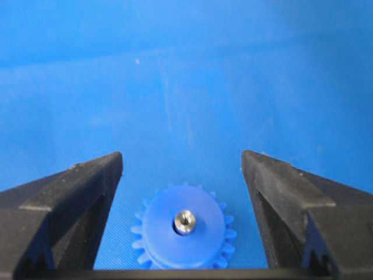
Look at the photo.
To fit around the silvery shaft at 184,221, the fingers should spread 12mm.
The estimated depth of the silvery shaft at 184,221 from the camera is 213mm.
